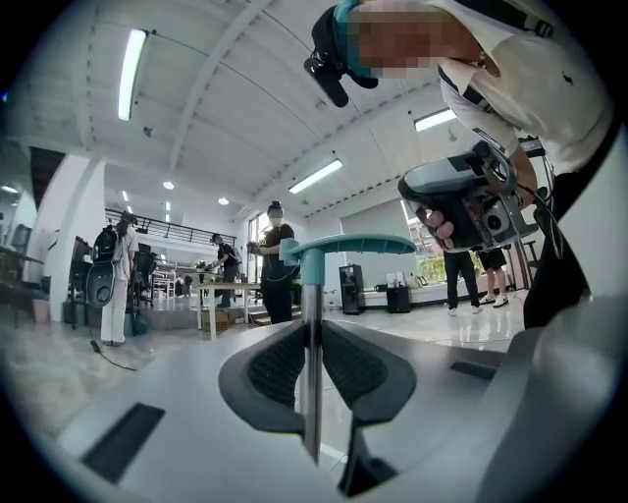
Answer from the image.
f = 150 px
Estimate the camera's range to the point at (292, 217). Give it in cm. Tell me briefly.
The camera sees the point at (292, 217) at a depth of 458 centimeters.
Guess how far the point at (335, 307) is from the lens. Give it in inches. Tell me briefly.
The distance from the camera to the point at (335, 307) is 146 inches.
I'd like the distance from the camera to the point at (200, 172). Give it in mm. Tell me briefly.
The distance from the camera to the point at (200, 172) is 2429 millimeters.
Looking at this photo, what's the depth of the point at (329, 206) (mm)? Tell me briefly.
The distance between the lens and the point at (329, 206) is 4523 millimeters.
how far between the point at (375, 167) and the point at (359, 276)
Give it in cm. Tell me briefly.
The straight-line distance between the point at (375, 167) and the point at (359, 276) is 250 centimeters.
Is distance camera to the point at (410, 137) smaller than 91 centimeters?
no
